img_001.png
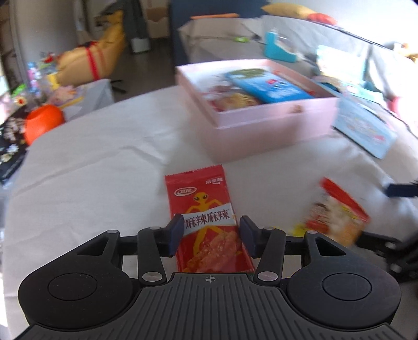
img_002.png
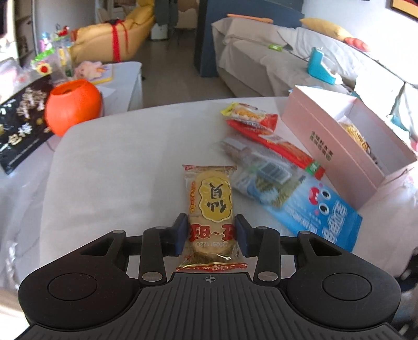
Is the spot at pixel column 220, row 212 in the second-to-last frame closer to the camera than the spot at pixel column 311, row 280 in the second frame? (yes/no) no
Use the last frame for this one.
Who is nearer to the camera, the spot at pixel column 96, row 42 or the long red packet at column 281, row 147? the long red packet at column 281, row 147
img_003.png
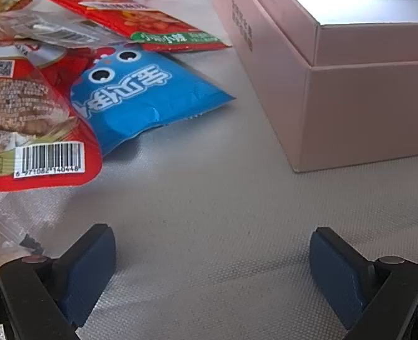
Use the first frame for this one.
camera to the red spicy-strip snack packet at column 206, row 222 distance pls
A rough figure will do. 155 millimeters
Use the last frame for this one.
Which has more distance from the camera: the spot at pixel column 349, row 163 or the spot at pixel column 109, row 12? the spot at pixel column 109, row 12
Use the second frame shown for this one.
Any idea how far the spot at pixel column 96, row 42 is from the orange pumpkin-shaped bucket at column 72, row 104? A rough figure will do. 1236 millimeters
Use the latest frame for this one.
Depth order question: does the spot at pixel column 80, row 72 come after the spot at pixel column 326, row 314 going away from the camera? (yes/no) yes
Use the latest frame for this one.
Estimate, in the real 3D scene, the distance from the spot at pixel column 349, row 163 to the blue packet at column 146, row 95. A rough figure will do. 100 millimeters
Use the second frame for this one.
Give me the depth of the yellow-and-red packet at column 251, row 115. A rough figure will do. 262 millimeters
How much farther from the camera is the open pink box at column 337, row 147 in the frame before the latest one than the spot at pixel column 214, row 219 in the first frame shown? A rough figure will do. 51 millimeters
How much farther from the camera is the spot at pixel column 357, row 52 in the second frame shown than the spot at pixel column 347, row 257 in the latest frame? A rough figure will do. 701 millimeters
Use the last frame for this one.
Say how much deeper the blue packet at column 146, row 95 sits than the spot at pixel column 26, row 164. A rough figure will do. 57 millimeters
